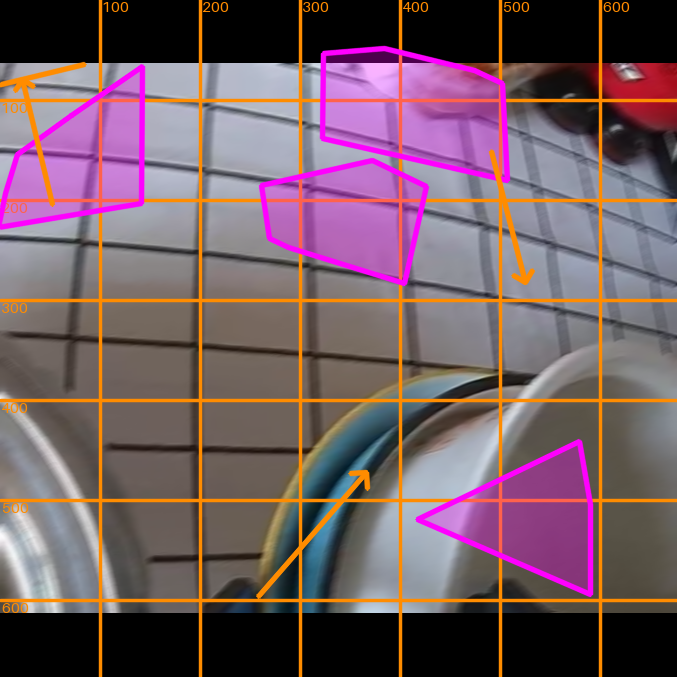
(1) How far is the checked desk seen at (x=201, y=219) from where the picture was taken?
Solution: 25.8 cm
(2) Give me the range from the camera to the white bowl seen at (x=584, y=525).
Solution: 18.1 cm
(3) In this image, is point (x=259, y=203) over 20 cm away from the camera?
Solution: Yes
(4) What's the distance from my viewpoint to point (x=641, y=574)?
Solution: 17.7 cm
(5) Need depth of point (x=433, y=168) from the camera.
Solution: 32.6 cm
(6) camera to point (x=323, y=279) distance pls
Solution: 27.3 cm
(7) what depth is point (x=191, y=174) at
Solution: 26.3 cm
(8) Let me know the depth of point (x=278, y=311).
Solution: 25.9 cm
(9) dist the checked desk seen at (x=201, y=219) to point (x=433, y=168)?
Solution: 13.2 cm
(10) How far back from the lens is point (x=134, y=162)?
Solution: 25.4 cm
